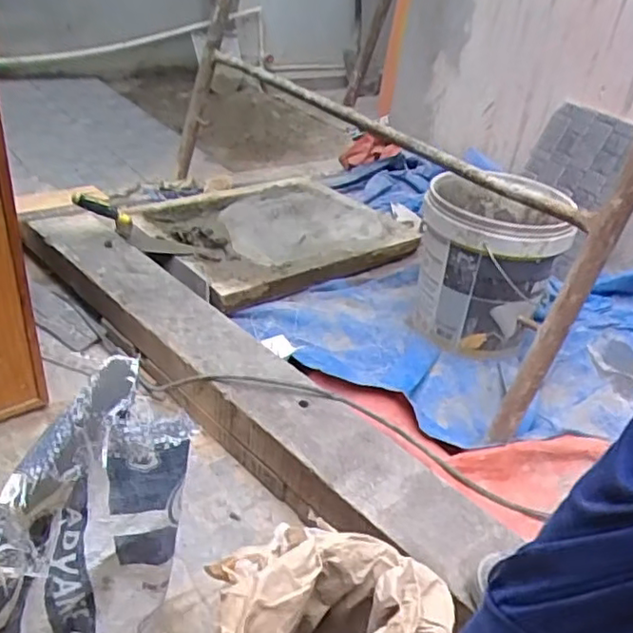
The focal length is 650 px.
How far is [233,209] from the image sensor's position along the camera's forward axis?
173.8 centimetres

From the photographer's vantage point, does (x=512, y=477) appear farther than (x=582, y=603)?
Yes

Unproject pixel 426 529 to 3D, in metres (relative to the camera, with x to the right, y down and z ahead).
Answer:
(0.143, 0.278, 0.847)

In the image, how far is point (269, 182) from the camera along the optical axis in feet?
6.439

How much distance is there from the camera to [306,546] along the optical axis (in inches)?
23.15

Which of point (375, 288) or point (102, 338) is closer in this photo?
point (102, 338)

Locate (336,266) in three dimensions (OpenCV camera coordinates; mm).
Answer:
(49, -120, 1557)

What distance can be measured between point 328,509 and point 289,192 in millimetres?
1174

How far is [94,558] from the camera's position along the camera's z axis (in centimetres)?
51.0

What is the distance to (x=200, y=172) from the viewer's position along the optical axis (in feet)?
6.863

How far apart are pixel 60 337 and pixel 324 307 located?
561 mm

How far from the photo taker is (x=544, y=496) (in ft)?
3.501

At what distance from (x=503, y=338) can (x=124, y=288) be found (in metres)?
0.781

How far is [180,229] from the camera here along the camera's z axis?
1616 millimetres

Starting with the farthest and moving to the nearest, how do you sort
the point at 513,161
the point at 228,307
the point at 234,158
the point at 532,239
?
the point at 234,158, the point at 513,161, the point at 228,307, the point at 532,239

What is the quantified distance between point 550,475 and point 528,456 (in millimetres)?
48

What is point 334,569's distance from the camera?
0.603 metres

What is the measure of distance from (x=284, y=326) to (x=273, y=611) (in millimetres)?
877

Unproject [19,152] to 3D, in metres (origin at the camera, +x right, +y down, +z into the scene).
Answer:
(-0.875, -0.483, 1.913)

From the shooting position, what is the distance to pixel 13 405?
3.472 feet

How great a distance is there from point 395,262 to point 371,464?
0.848 m

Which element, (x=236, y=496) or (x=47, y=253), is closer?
(x=236, y=496)

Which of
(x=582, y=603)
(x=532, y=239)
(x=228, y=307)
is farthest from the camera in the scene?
(x=228, y=307)
